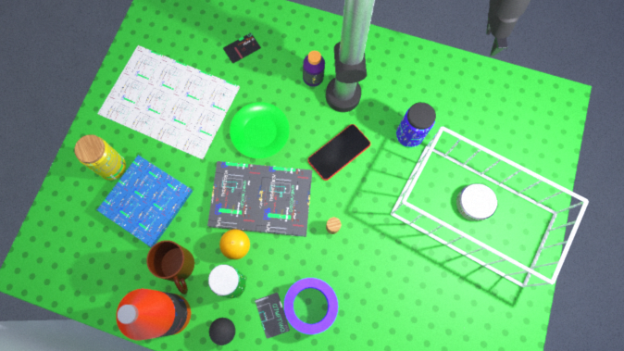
Prompt: How much is the distance from the mug at (170, 262) to the ball at (222, 331) in cm? Digits only.
Response: 20.3

Prompt: the book at (260, 198) further from lens than point (358, 51)
Reply YES or NO.
Response: YES

Prompt: How much is the distance from point (232, 119) to the book at (260, 198) in cm? Digits only.
Response: 21.2

Prompt: Can you tell how far the ball at (222, 331) is from the camera in cm? Digits only.
Response: 107.1

Prompt: distance point (290, 232) and point (222, 163)
(in cm) Digits only.
Response: 23.0

Prompt: Which is the more distant of point (232, 119) and point (183, 250)?
Response: point (232, 119)

Prompt: I'd like the distance from the camera to the mug at (170, 262). (in cm) Digits only.
Response: 115.5

Prompt: I'd like the distance from the camera to point (222, 163). (in cm) Digits only.
Response: 120.4

